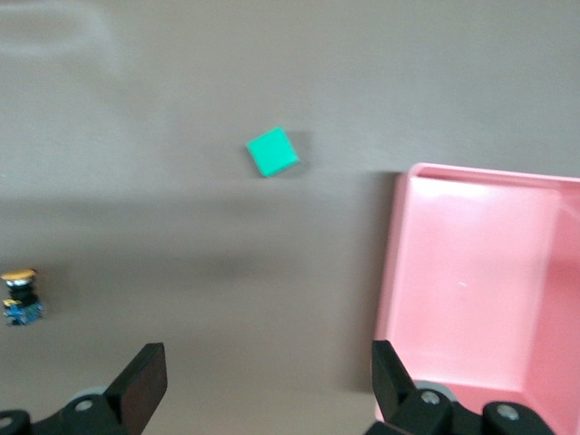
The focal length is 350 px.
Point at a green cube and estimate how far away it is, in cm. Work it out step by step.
Pixel: (273, 150)
Edges: (262, 134), (282, 170)
Apparent size = √((282 - 262)² + (170 - 134)²) = 41 px
True size ≈ 5.1 cm
Distance from the camera = focal length × true size / apparent size = 350 × 5.1 / 41 = 43.5 cm
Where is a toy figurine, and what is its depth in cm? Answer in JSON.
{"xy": [20, 297], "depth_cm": 51.3}
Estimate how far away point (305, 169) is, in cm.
49.4
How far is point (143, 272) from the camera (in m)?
0.530
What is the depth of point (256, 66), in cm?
48.0
